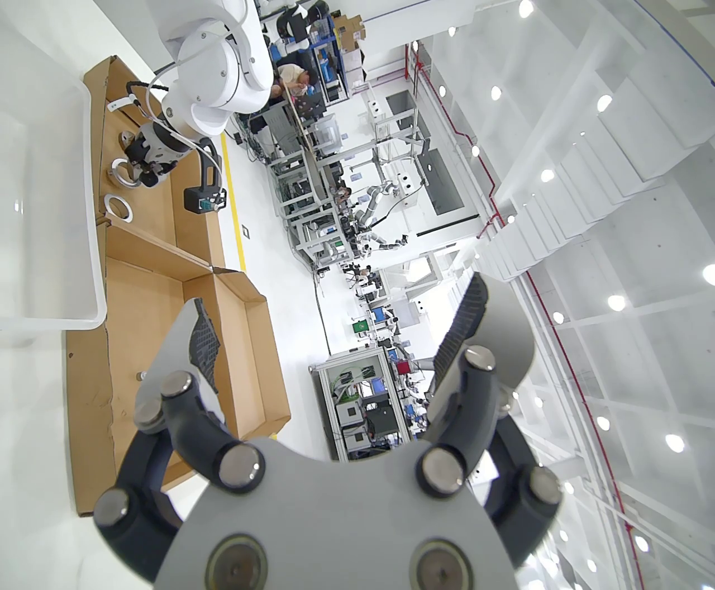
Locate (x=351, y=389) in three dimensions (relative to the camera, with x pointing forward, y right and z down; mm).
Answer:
(3069, 54, 1215)

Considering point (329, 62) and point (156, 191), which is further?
point (329, 62)

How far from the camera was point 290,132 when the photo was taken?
3.70m

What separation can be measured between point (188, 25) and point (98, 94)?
0.666ft

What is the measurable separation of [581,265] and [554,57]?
2709 millimetres

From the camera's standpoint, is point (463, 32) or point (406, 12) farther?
point (463, 32)

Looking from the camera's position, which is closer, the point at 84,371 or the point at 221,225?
the point at 84,371

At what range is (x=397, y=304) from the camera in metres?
6.10

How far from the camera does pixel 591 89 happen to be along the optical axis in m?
2.54

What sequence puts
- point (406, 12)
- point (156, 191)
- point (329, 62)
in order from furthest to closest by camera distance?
1. point (329, 62)
2. point (406, 12)
3. point (156, 191)

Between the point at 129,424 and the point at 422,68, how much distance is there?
746.5 centimetres

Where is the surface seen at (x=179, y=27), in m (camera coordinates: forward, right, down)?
(0.284, -0.189, -0.292)

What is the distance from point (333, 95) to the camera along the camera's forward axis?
4217mm

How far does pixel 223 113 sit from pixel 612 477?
723.3 cm

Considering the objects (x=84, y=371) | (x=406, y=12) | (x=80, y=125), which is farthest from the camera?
(x=406, y=12)

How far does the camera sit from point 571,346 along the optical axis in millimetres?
4449

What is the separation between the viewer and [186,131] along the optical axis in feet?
1.16

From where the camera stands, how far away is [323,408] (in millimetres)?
3110

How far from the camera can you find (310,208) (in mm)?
3850

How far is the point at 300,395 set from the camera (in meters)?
2.62

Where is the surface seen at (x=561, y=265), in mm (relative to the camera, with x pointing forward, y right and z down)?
(4045, 3388, -299)

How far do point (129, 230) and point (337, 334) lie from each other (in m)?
4.65

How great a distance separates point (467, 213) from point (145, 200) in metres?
6.26
